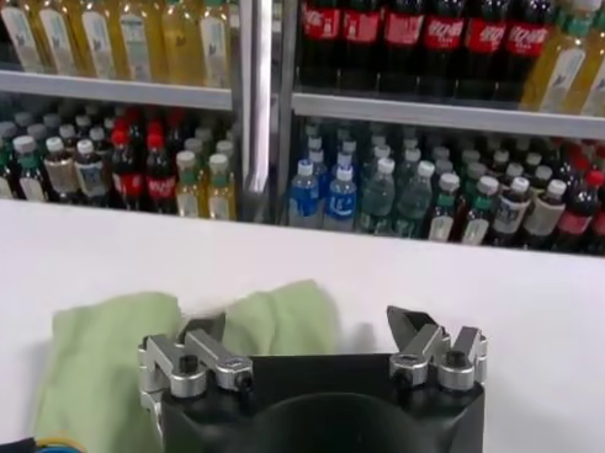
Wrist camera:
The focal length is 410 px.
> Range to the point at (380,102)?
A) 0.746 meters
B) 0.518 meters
A
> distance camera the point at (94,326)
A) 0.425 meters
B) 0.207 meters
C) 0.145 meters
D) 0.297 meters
B
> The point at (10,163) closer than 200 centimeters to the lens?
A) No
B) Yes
B
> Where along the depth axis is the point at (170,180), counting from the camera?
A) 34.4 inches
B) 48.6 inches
A
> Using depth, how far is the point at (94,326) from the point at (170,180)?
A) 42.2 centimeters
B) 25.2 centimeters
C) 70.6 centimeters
C
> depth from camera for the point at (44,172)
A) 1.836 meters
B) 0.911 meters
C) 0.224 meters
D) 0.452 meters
B
